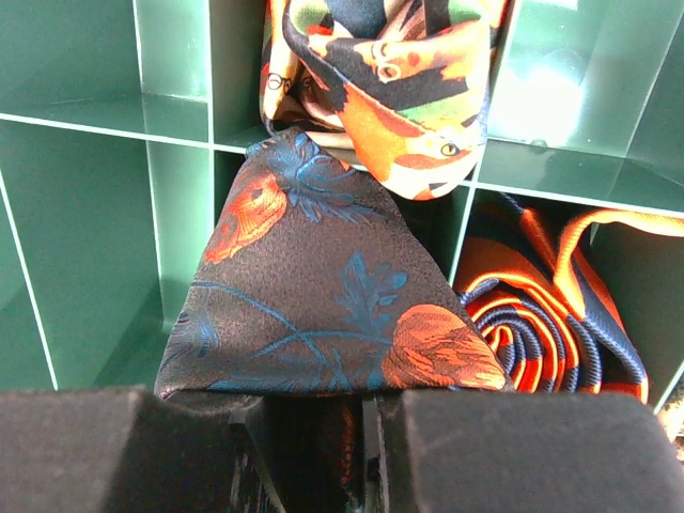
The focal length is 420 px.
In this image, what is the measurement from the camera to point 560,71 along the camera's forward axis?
0.137 meters

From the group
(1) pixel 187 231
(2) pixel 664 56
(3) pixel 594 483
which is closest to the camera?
(3) pixel 594 483

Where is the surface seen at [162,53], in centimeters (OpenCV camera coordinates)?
(-6.7, -7.6, 15.4)

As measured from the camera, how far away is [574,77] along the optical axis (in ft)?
0.449

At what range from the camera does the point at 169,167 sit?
0.174 meters

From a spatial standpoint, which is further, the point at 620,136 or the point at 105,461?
the point at 620,136

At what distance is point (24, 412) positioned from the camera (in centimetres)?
3.3

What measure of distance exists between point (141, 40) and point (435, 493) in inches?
7.00

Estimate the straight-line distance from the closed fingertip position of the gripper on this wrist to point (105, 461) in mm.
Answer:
119

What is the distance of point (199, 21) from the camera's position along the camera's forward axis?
0.147 meters

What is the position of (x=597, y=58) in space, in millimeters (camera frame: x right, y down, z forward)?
(81, -64, 133)

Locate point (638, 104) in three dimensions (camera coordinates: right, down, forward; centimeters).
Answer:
(9.7, -5.1, 13.7)

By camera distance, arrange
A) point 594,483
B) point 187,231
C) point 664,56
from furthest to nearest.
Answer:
point 187,231 > point 664,56 > point 594,483

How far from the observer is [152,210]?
0.604 feet

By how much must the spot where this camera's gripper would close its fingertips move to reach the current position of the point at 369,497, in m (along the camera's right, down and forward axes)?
(0.008, -0.003, -0.120)

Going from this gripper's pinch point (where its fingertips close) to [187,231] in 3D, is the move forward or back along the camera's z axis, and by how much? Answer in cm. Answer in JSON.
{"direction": "forward", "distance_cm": 3.7}

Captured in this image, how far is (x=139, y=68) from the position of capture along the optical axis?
15.6 centimetres

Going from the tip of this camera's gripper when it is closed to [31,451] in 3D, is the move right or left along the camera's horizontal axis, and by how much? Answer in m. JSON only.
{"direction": "left", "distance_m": 0.017}

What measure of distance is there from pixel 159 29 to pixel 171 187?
2.36 inches

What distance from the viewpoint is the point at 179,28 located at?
0.489 feet

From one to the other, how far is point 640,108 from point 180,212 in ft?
0.584

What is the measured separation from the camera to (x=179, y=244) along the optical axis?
190mm

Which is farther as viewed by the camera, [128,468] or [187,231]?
[187,231]

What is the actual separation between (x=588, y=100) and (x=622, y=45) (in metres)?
0.018

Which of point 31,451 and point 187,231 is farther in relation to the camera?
point 187,231

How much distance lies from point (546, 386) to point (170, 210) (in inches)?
6.39
